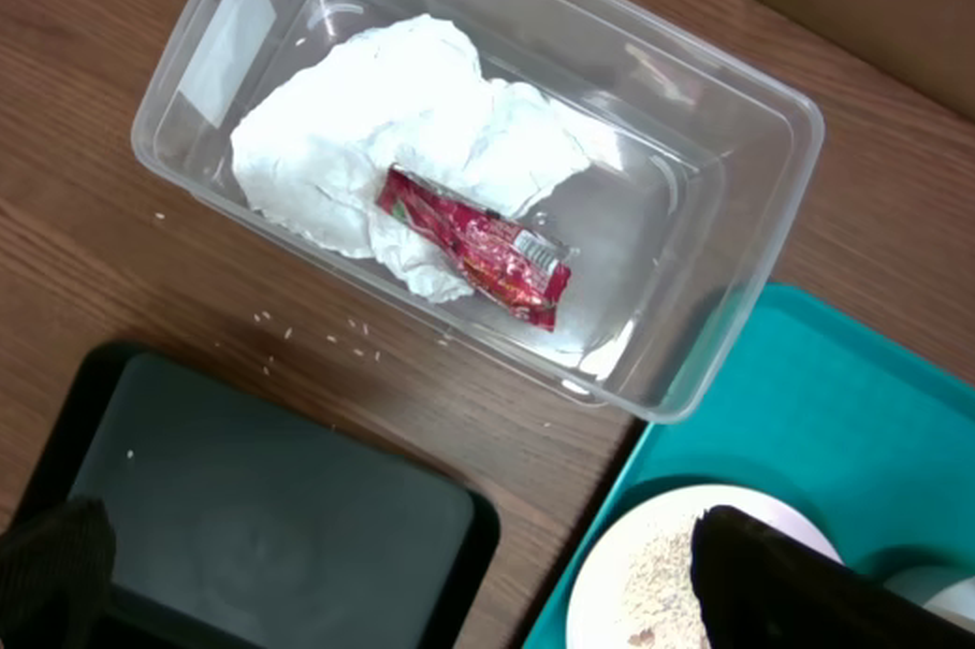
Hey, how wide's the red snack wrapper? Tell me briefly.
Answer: 0.042 m
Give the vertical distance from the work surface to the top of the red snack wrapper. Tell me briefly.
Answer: Its top is 0.038 m up.
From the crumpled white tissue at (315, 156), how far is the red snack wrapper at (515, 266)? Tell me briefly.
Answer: Roughly 0.144 m in a straight line.
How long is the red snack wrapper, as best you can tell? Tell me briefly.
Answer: It's about 0.131 m long.
